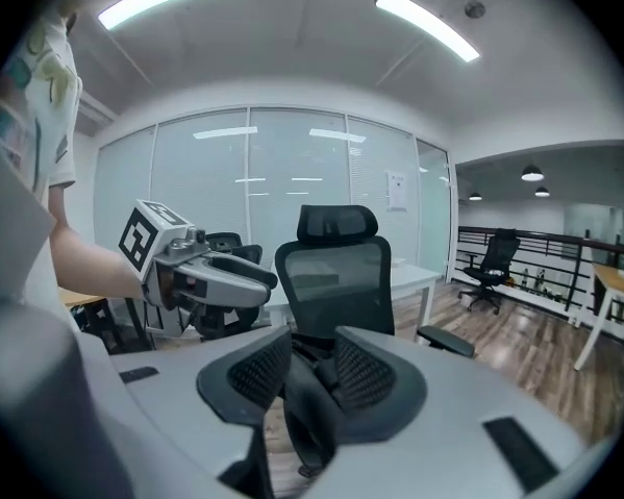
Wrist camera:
Which of the spot at <340, 285> and the spot at <318, 175> is the camera farther from?

The spot at <318, 175>, by depth.

Depth to the spot at <202, 257>, please. In feet, please.

The camera is 0.6 feet from the spot at <202, 257>.

Looking at this photo, what's the depth of the spot at <328, 269>, in feet?

Roughly 2.0 feet.

Distance of the spot at <216, 163> from the lens, in feet?

Close to 4.3 feet.

